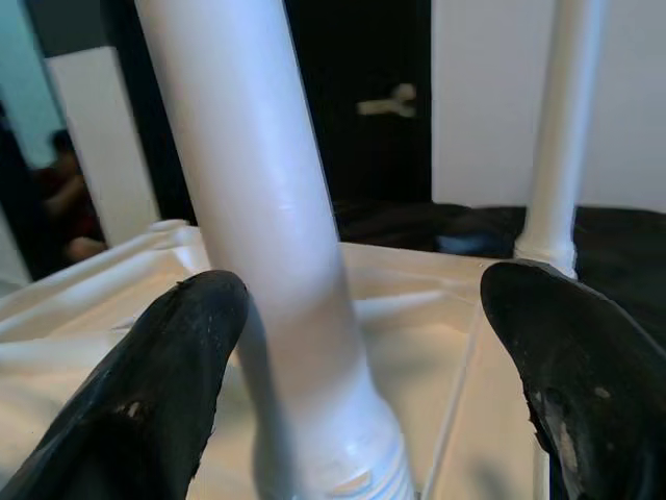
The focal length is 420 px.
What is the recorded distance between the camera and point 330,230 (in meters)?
0.112

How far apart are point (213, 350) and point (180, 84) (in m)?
0.059

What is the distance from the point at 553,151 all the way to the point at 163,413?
1.158 ft

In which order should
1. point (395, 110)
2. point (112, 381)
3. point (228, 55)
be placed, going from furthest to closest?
point (395, 110)
point (228, 55)
point (112, 381)

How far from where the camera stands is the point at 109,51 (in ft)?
2.783

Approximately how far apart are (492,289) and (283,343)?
0.050 metres

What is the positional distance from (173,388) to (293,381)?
4.2cm

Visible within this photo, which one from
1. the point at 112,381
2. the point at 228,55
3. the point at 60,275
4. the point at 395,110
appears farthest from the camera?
the point at 395,110

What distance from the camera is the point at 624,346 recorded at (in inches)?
2.49

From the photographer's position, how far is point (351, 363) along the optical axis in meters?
0.113

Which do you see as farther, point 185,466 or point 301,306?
point 301,306

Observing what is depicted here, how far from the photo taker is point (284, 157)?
101 millimetres

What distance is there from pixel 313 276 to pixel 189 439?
1.86 inches

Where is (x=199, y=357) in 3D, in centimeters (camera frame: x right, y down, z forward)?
(-2.3, 2.0, 7.2)

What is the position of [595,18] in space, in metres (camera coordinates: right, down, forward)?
(0.191, -0.163, 0.307)

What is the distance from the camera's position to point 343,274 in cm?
11.6

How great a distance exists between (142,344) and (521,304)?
0.070 metres

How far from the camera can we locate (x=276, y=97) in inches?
3.90

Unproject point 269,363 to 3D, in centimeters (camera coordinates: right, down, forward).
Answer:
(-1.5, 2.9, 10.1)

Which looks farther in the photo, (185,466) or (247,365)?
(247,365)

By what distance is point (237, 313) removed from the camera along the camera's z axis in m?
0.089

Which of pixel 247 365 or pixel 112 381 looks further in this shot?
pixel 247 365

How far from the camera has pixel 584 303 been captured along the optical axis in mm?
73
